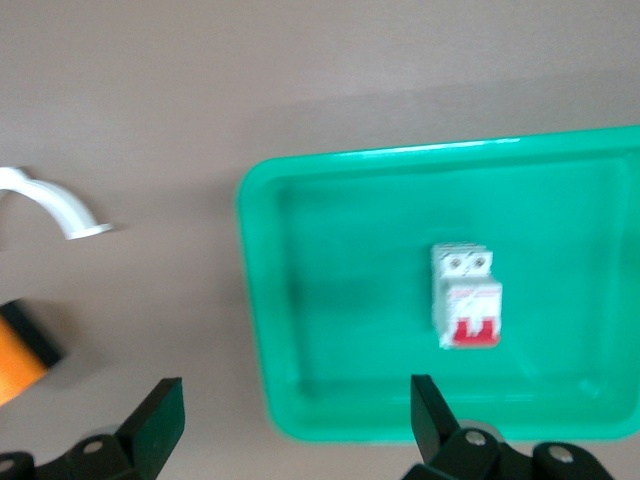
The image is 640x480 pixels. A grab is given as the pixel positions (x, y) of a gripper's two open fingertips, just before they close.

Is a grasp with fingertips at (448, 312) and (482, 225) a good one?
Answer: No

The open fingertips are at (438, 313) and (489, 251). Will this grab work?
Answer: No

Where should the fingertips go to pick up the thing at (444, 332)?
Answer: [[414, 273], [511, 316]]

